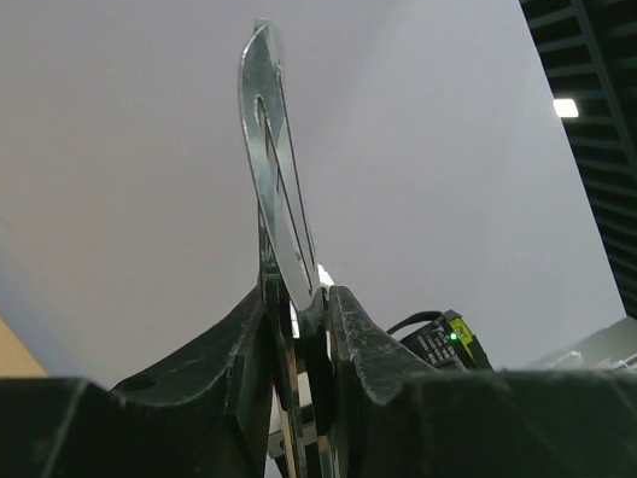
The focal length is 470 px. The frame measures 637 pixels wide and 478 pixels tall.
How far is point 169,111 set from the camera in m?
0.714

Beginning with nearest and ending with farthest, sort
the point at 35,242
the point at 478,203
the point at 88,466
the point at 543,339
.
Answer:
the point at 88,466
the point at 35,242
the point at 478,203
the point at 543,339

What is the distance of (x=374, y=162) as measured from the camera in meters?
0.775

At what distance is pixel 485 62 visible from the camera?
0.758 meters

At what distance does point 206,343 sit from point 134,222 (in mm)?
705

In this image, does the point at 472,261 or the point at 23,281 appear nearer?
the point at 23,281

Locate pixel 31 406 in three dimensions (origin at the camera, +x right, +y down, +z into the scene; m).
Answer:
(-0.020, 0.012, 0.033)

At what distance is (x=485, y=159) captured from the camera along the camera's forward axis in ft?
2.615

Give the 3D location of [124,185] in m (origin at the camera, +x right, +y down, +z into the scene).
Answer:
(-0.300, -0.083, 0.731)

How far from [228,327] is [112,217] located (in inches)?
27.82

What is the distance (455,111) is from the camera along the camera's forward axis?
2.531ft

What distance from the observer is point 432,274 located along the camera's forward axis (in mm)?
836

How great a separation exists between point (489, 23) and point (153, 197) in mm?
598

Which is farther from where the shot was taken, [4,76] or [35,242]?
[35,242]

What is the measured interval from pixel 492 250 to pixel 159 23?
2.149ft

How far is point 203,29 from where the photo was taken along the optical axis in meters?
0.694

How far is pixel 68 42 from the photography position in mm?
677

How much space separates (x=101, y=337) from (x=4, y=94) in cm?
39.7

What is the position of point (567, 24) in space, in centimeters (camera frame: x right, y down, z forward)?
(150.9, -129.7, 282.1)

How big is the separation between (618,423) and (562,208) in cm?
90.9

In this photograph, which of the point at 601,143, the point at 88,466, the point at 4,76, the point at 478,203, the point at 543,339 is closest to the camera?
the point at 88,466

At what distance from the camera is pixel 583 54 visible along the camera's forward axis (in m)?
2.822
